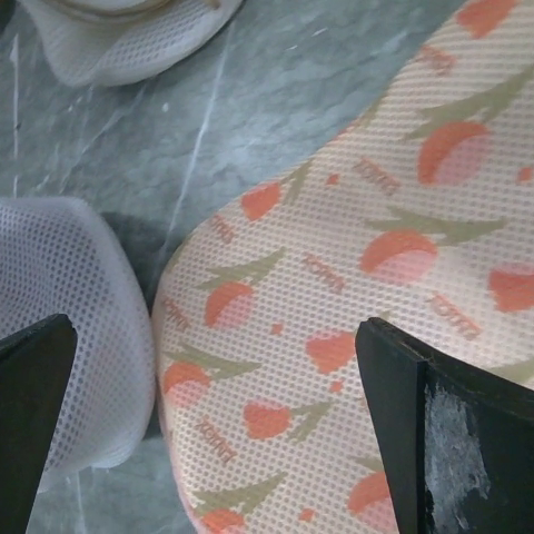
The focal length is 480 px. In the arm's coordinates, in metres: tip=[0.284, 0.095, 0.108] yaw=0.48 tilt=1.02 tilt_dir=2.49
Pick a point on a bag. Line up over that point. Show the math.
Bag: pixel (31, 279)
Going straight down, the gripper lands at: (322, 309)
Offset right in the image ~ -0.131 m
Offset up in the image ~ 0.013 m
Image right, in the arm's axes = (cos(yaw), sin(yaw)) = (cos(0.48), sin(0.48)) = (0.887, 0.462)
Image up, in the arm's axes = (-sin(yaw), cos(yaw)) = (-0.462, 0.887)
Move = offset right * image right + offset up * image up = -0.131 * (0.887, 0.462) + 0.013 * (-0.462, 0.887) = (-0.122, -0.049) m
New position = tip + move = (0.284, 0.095) + (-0.122, -0.049) = (0.162, 0.046) m
Length of the move = sqrt((-0.122)**2 + (-0.049)**2) = 0.131 m
Lined up before the move (within 0.02 m)? 0.131 >= 0.02, so no
